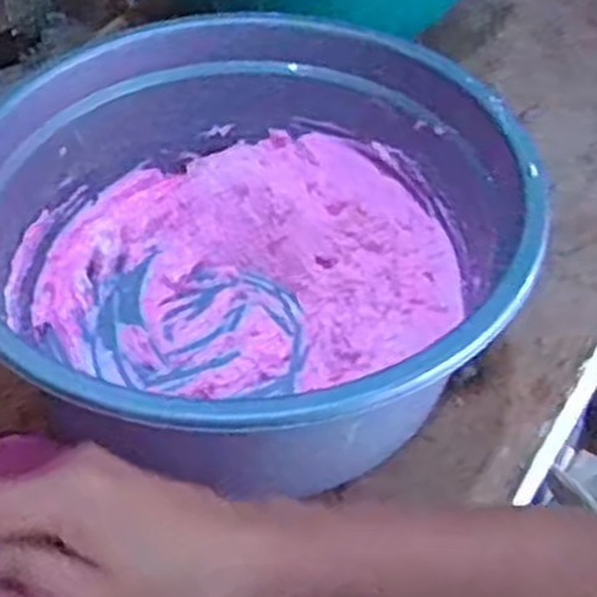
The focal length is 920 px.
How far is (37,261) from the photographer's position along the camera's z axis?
0.765 m

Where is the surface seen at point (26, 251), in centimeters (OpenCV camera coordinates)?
(-22.4, -3.9, 73.9)

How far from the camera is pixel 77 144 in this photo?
792 millimetres

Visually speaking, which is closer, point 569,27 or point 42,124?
point 42,124

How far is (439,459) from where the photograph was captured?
70.5cm

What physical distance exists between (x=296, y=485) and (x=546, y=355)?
0.247 metres

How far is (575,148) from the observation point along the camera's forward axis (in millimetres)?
935

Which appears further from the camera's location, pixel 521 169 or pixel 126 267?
pixel 126 267

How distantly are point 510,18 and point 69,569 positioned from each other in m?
0.882

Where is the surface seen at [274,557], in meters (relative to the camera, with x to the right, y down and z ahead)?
(-0.010, 0.099, 0.356)

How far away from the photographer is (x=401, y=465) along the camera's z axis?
0.685 meters

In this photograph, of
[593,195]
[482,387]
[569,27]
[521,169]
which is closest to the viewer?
[521,169]

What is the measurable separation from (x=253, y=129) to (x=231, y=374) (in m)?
0.240

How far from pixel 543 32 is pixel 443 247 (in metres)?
0.380

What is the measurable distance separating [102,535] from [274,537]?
0.070 meters

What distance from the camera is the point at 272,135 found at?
2.775 ft

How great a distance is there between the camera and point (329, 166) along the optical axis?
81.7 centimetres

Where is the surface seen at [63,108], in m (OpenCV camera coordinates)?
(-0.202, -0.164, 0.776)

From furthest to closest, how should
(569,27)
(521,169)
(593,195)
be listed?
(569,27)
(593,195)
(521,169)

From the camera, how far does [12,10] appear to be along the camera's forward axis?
1.205 meters

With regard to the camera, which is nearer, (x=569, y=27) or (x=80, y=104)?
(x=80, y=104)

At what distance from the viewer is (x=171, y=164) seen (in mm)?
857
